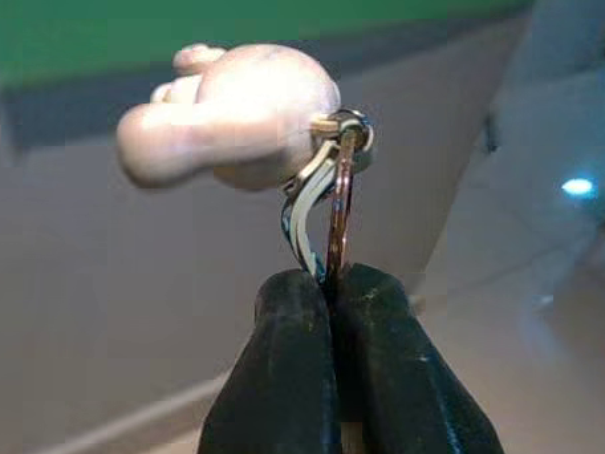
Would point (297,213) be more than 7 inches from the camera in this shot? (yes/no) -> No
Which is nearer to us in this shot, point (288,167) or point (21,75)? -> point (288,167)
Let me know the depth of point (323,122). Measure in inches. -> 4.0
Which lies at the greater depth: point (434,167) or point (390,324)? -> point (434,167)
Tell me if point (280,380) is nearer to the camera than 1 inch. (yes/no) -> No
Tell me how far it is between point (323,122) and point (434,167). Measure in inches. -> 28.1
